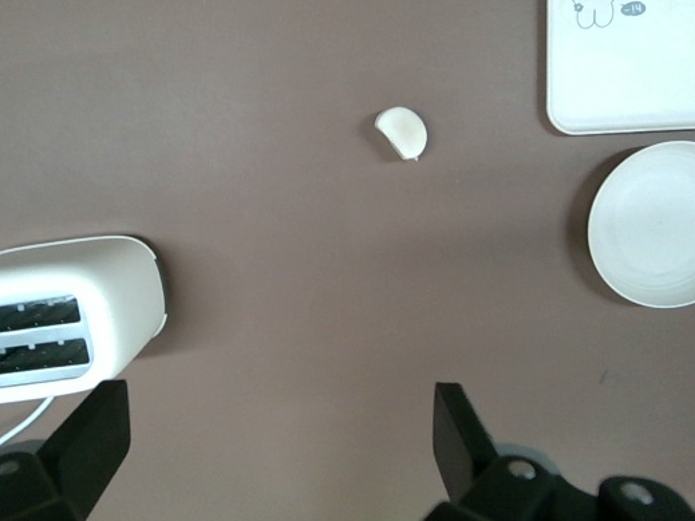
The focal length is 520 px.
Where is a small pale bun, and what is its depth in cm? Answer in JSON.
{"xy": [402, 131], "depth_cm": 59.5}
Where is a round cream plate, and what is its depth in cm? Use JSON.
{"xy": [664, 227], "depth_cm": 62.7}
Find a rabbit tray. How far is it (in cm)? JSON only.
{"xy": [644, 31], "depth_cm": 59.5}
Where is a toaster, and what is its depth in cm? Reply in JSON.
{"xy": [22, 319], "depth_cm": 51.1}
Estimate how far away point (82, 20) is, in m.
0.60
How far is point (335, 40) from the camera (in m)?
0.60
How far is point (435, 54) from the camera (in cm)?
60.4
